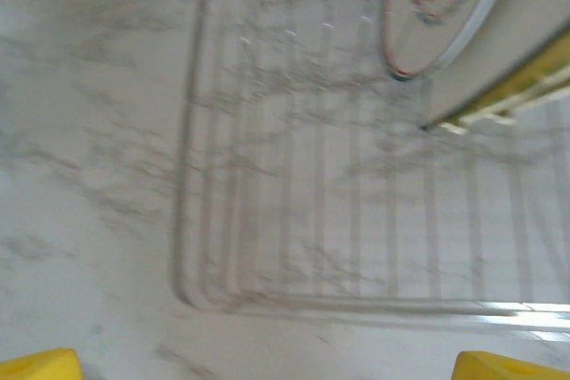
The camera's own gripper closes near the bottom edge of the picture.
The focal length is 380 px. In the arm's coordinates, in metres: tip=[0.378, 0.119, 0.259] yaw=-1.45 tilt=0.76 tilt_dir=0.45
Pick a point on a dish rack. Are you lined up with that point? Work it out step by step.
Dish rack: at (325, 209)
Going straight down, the gripper lands at: (353, 343)
Gap right in the picture ≈ -0.019 m
Gap up in the picture ≈ 0.120 m
Picture right, in the arm's axes = (cos(yaw), sin(yaw)) = (cos(-1.45), sin(-1.45)) = (0.121, -0.993)
Picture up, in the arm's axes = (-sin(yaw), cos(yaw)) = (0.993, 0.121)
Move = gap right × picture right + gap up × picture up = -0.019 × (0.121, -0.993) + 0.120 × (0.993, 0.121) = (0.117, 0.033) m
New position = tip + move = (0.378, 0.119) + (0.117, 0.033) = (0.495, 0.152) m
Length of the move = √(0.117² + 0.033²) = 0.122 m
Lined up (within 0.02 m)? 0.122 ≥ 0.02, so no
